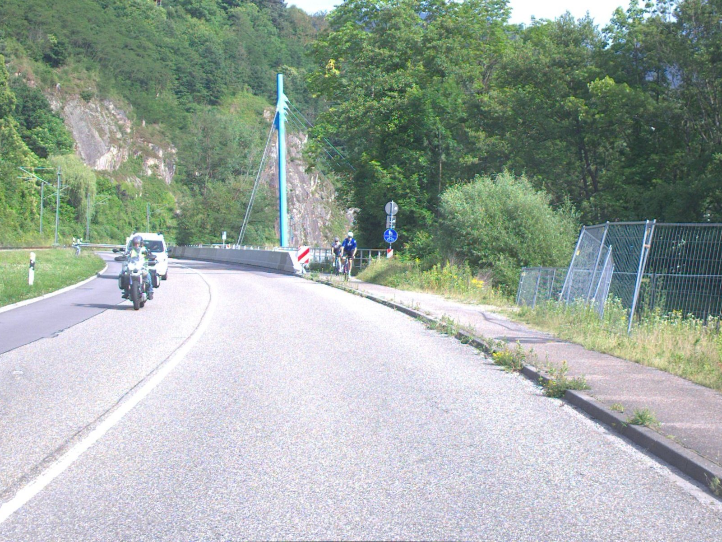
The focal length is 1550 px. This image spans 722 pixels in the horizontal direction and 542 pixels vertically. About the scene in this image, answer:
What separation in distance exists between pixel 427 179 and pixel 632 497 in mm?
61482

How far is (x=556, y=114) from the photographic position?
222 ft

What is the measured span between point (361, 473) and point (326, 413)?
3.68 m

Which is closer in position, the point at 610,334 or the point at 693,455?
the point at 693,455

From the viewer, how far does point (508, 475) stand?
1026cm

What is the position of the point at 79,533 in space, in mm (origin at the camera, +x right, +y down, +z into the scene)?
(-1482, 1371, 8129)

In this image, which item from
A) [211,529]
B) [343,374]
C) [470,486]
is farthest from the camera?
[343,374]

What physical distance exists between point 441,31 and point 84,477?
211 ft

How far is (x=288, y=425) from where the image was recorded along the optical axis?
13.0 meters

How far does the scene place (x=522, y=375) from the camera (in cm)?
1805

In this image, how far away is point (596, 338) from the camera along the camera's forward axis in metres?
22.5

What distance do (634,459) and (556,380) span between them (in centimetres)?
568

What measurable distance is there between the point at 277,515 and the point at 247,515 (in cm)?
17

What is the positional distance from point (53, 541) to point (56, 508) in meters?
1.00

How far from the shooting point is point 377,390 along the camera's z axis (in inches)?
632

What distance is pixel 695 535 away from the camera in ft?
26.9

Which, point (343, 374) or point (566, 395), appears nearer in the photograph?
point (566, 395)

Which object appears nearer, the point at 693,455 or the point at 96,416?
the point at 693,455

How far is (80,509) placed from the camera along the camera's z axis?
8797 millimetres

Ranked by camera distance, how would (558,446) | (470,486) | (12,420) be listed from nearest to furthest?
(470,486) < (558,446) < (12,420)

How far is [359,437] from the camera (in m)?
12.1

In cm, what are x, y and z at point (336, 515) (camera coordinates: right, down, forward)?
(-14, 137, 874)

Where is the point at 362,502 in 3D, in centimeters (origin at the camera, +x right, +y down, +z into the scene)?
(1, 136, 913)
